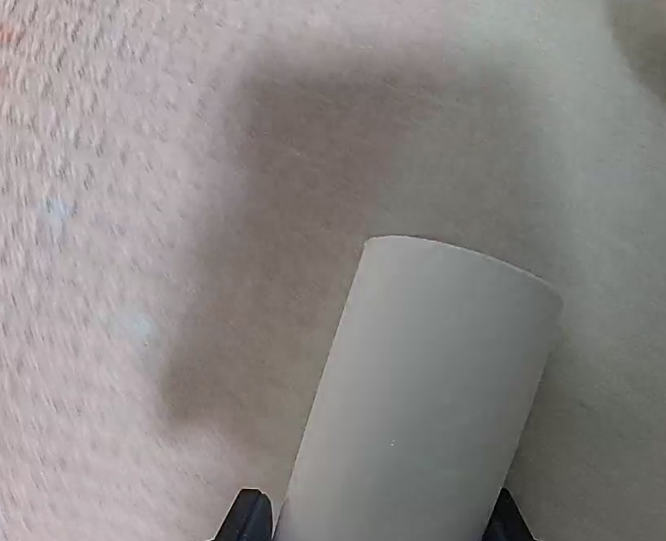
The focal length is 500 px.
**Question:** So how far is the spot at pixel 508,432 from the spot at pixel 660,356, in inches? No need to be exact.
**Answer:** 2

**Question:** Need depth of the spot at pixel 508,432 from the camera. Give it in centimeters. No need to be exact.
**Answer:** 9

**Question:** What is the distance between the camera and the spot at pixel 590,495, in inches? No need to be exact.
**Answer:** 4

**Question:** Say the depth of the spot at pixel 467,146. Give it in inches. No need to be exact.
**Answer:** 5

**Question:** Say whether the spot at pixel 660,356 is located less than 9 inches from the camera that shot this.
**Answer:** Yes.

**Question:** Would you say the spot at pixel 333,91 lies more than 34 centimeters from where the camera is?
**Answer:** No.

